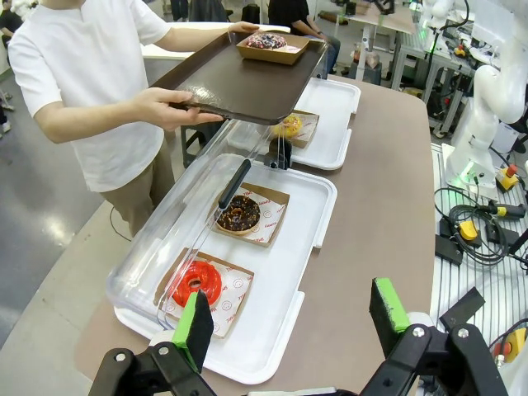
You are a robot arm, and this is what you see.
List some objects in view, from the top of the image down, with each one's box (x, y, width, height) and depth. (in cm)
cardboard food tray: [237, 32, 73, 33], 60.7 cm
chocolate donut: [247, 33, 40, 17], 63.2 cm
white plastic tray: [229, 78, 132, 92], 91.0 cm
cardboard food tray: [288, 110, 31, 38], 76.3 cm
yellow donut: [272, 114, 30, 24], 79.0 cm
clear plastic lid: [106, 120, 165, 209], 50.0 cm
white plastic tray: [116, 163, 221, 221], 44.2 cm
red emergency stop button: [506, 164, 11, 13], 82.7 cm
cardboard food tray: [210, 182, 80, 65], 63.5 cm
chocolate donut: [217, 196, 44, 39], 59.9 cm
red frosted donut: [172, 261, 50, 46], 50.5 cm

